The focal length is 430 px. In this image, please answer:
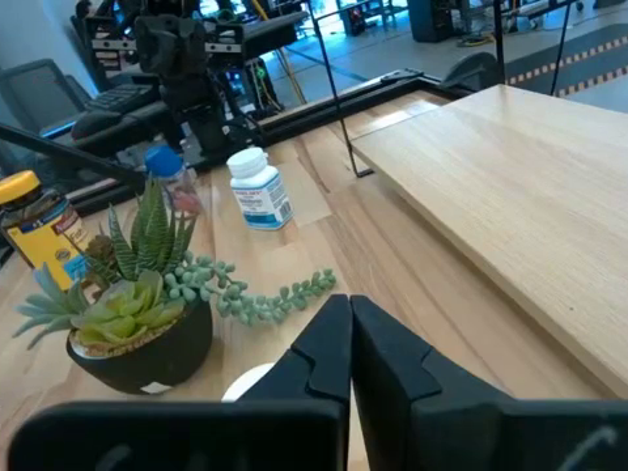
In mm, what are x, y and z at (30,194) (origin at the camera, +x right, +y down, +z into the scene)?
(-300, -44, 446)

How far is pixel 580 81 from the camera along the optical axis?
2.483m

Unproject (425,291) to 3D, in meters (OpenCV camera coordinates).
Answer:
(0.084, 0.042, 0.319)

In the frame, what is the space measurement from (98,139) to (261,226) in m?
0.725

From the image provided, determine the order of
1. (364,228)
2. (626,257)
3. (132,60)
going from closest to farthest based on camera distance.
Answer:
(626,257) → (364,228) → (132,60)

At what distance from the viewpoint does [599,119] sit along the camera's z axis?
360 mm

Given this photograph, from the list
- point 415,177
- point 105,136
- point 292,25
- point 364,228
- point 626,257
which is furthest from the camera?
point 292,25

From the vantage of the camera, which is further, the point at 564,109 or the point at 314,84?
the point at 314,84

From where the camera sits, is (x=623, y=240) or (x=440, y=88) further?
(x=440, y=88)

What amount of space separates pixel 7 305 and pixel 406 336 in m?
0.592

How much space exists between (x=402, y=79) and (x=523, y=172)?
0.501 meters

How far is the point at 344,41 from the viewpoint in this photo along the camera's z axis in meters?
5.011

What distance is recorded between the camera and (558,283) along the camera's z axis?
0.229 m

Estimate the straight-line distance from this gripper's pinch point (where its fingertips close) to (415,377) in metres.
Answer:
0.044

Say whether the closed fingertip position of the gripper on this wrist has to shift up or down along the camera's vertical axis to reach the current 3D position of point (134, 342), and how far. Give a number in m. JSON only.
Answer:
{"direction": "down", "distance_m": 0.047}

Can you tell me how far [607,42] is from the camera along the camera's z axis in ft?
9.371

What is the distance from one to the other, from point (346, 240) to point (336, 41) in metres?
5.320

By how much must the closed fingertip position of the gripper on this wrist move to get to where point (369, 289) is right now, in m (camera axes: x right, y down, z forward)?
(0.034, 0.024, 0.230)

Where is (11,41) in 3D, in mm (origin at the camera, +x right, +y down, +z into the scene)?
(-2620, -1680, 3645)

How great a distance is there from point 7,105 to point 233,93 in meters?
1.829

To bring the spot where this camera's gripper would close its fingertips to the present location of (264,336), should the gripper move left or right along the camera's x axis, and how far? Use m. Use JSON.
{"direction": "left", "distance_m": 0.049}

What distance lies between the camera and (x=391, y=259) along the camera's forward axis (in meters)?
0.363

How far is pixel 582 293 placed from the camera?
218mm

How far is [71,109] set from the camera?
210.0 centimetres

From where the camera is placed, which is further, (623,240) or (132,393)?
(132,393)

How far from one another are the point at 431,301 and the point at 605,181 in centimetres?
14.4

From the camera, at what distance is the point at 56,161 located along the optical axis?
0.664 meters
